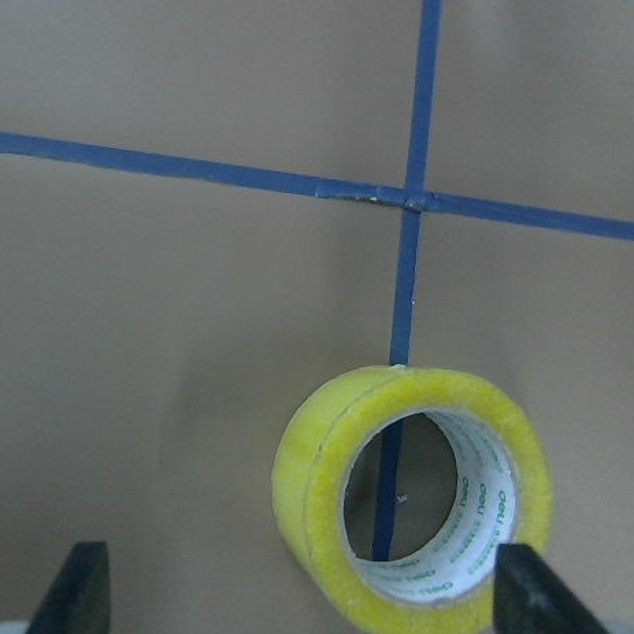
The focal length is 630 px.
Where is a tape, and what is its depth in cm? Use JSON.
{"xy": [430, 596], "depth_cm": 26.7}
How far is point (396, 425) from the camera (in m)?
0.311
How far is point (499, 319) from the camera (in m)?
0.322
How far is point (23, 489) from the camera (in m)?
0.275
